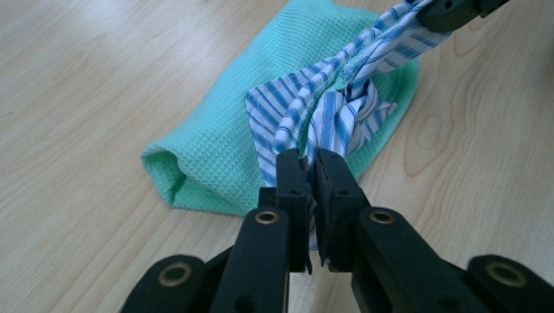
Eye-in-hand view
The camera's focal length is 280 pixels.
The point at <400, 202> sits 14.9 centimetres from the camera.
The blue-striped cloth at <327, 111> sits 10.3 centimetres from the camera.
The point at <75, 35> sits 26.2 centimetres from the camera.
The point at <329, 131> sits 10.0 centimetres from the camera.
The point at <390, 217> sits 6.6 centimetres from the camera.
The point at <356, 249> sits 7.3 centimetres from the camera.
